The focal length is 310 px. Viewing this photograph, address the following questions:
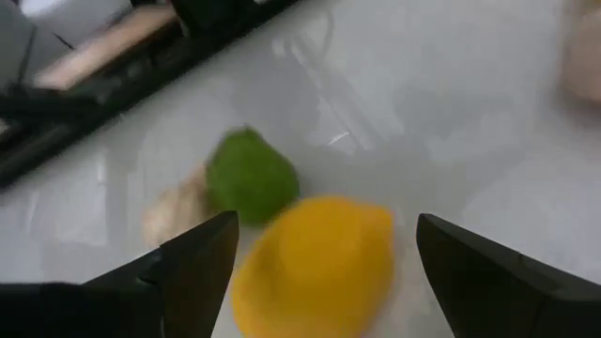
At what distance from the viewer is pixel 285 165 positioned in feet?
0.484

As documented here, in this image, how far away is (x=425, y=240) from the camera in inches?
3.92

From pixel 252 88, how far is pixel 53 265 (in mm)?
183

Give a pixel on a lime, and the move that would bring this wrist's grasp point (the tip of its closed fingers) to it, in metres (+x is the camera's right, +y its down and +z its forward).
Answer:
(251,176), offset (-0.033, -0.016, 0.027)

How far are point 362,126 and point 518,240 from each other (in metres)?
0.090

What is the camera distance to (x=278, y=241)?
0.361 feet

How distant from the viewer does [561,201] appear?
119 millimetres

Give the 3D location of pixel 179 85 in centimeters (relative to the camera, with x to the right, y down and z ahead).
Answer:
(-10.3, -7.2, 25.8)

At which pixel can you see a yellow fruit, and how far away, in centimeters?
(315,268), 10.3 centimeters

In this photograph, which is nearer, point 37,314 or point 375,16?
point 37,314

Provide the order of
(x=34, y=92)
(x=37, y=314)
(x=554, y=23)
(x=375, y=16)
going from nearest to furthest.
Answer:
(x=37, y=314) < (x=554, y=23) < (x=375, y=16) < (x=34, y=92)

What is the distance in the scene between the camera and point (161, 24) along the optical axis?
284mm

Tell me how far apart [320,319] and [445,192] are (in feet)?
0.260

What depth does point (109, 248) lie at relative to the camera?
195 millimetres

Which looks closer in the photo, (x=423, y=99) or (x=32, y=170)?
(x=423, y=99)

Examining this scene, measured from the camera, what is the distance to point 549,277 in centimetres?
6.3

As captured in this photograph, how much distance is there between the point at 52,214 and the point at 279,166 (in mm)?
210

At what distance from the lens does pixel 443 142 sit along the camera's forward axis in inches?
5.84

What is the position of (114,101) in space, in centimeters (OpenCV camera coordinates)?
(-16.1, -5.9, 26.0)
